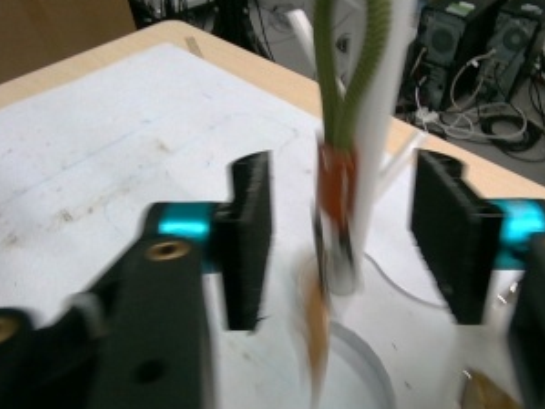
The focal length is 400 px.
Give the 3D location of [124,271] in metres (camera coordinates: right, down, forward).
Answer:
(-0.026, 0.012, 0.074)

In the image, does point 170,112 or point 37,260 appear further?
point 170,112

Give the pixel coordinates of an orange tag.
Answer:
(338, 183)

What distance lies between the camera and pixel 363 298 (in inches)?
9.53

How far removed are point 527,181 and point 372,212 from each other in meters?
0.149

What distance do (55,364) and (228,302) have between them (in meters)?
0.037

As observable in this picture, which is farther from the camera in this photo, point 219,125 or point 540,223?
point 219,125

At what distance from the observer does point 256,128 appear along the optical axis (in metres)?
0.386

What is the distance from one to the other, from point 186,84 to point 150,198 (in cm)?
17.1

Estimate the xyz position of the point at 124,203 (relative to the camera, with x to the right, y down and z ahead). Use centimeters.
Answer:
(-11.6, -0.1, 32.8)

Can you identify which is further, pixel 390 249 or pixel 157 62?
pixel 157 62

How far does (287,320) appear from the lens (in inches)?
9.83

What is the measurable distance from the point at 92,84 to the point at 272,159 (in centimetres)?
23.9

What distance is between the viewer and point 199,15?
1961 millimetres

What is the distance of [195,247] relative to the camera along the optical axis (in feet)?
0.257

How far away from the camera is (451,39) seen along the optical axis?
1278 millimetres

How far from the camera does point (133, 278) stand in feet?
0.230

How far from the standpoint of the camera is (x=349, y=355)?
231 mm
